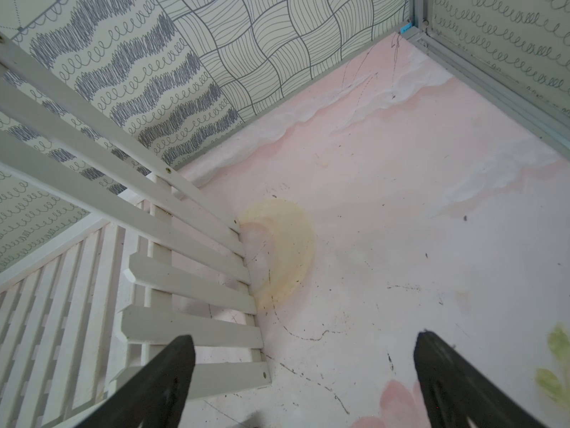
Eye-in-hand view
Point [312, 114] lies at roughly 42.0 centimeters from the camera.
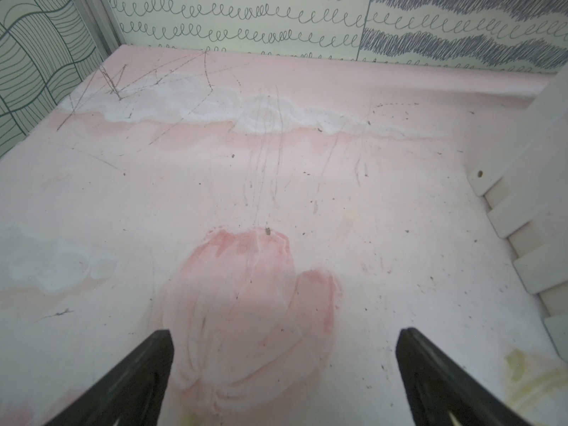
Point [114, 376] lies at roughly 7.1 centimeters from the camera.
